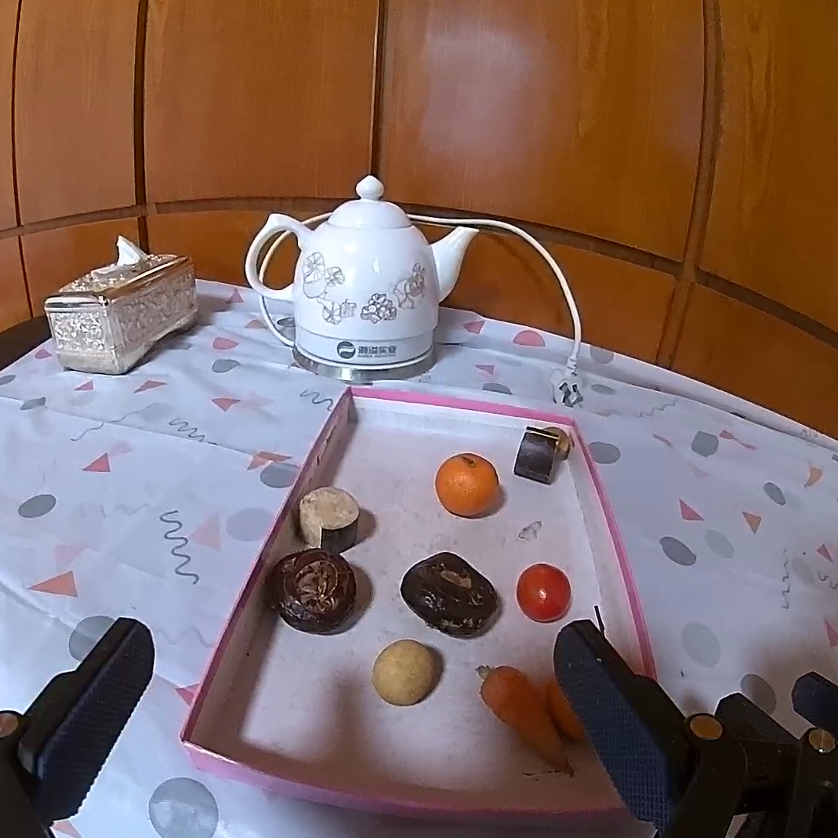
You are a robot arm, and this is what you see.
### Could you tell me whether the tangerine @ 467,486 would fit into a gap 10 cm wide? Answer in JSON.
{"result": true}

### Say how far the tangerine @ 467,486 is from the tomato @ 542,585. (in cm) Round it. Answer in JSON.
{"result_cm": 8}

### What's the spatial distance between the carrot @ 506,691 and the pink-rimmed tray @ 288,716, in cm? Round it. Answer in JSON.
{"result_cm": 9}

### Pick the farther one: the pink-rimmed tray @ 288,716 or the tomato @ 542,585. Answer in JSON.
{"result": "tomato"}

